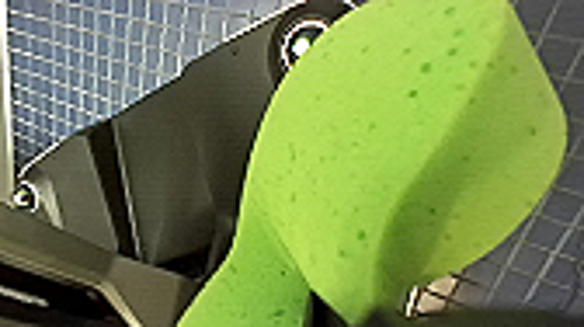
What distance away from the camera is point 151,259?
0.46 m

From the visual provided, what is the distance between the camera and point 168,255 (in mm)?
447

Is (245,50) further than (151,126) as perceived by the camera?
No

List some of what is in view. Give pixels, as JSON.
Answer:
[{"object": "dark tiled floor", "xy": [544, 252]}, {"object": "sponge", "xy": [401, 158]}]

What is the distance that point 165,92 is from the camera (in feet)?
1.46

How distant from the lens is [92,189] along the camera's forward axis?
0.46m

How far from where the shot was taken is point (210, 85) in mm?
353

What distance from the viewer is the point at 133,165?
1.544ft

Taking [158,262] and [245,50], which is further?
[158,262]

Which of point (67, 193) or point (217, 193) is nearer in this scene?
point (217, 193)

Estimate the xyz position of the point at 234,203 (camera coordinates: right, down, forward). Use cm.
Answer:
(-5.7, 4.4, 35.5)

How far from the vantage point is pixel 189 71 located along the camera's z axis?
0.36 meters

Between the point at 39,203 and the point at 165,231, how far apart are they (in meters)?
0.25

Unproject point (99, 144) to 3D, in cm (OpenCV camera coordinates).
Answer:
(-28.4, -3.4, 46.5)

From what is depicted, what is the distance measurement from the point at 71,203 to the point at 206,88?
0.32 meters

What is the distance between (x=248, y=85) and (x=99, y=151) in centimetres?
28.4

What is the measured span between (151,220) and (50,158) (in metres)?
0.21

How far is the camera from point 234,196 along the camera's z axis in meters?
0.35
